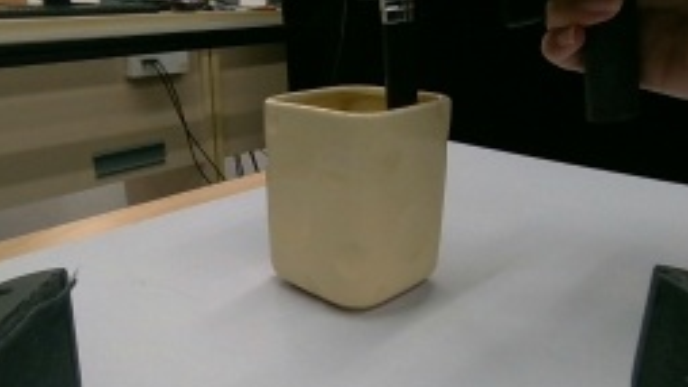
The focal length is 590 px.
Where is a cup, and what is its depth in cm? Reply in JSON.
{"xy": [356, 166], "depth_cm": 28.5}
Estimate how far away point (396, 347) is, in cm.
29.3
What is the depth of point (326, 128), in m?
0.286
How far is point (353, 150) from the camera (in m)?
0.282
